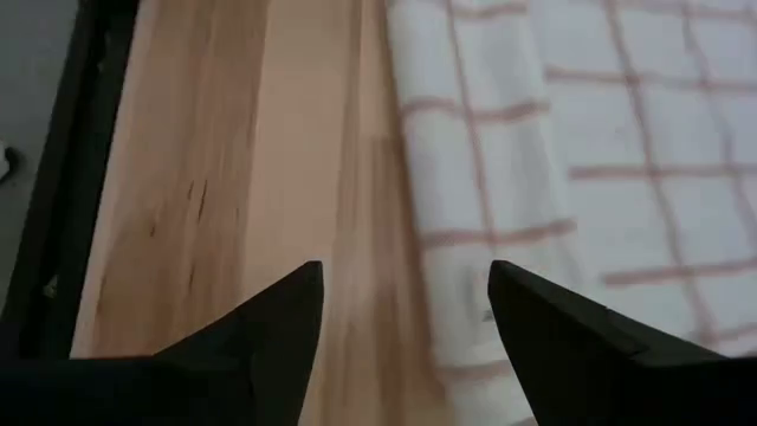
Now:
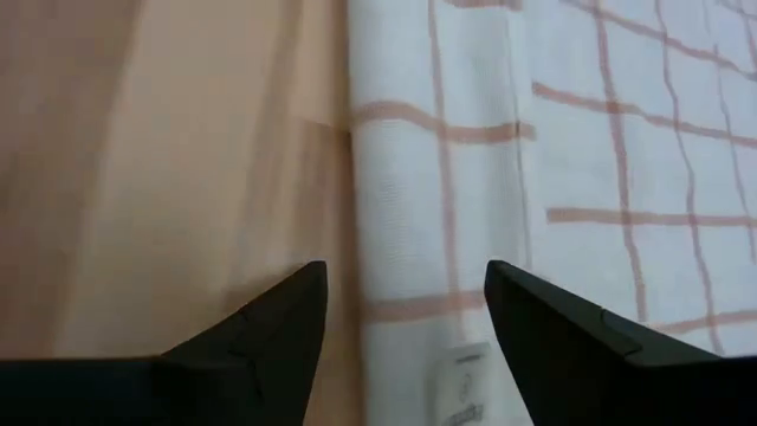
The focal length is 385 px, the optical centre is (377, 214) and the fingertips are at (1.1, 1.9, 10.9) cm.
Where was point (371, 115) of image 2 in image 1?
[412, 110]
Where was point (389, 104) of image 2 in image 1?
[423, 100]
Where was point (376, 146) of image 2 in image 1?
[417, 132]
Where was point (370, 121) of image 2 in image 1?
[411, 115]
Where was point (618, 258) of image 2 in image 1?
[645, 206]
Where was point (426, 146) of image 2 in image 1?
[456, 129]
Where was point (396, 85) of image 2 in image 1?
[428, 85]
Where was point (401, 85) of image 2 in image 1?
[431, 84]
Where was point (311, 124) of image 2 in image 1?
[376, 140]
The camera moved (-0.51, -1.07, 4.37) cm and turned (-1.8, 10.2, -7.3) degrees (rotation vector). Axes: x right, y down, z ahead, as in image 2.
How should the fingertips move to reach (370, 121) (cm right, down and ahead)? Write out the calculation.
Same point in image 1: (411, 115)
Lens distortion: too large to triangulate
Depth by eye ≈ 12.1 cm
Right of the camera = (x − centre x) × depth ÷ focal length = (370 − 377) × 12.1 ÷ 385 = -0.2 cm
Down from the camera = (y − centre y) × depth ÷ focal length = (121 − 214) × 12.1 ÷ 385 = -2.9 cm
From the fingertips = (right, down, depth) − fingertips = (-0.2, -2.9, 12.1) − (1.1, 1.9, 10.9) = (-1.3, -4.8, 1.2) cm
If I closed now, would that point be between the fingertips? no
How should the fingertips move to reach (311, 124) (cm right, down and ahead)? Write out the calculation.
Same point in image 1: (376, 140)
Lens distortion: small
Without the rotation = (376, 140) rotated by (1.8, -10.2, 7.3) degrees = (317, 122)
Disparity in x = 317 − 311 = 6 px, too small to triangulate
Depth by eye ≈ 12.0 cm
Right of the camera = (x − centre x) × depth ÷ focal length = (311 − 377) × 12.0 ÷ 385 = -2.1 cm
Down from the camera = (y − centre y) × depth ÷ focal length = (124 − 214) × 12.0 ÷ 385 = -2.8 cm
From the fingertips = (right, down, depth) − fingertips = (-2.1, -2.8, 12.0) − (1.1, 1.9, 10.9) = (-3.2, -4.7, 1.1) cm
If I closed now, would that point be between the fingertips? no
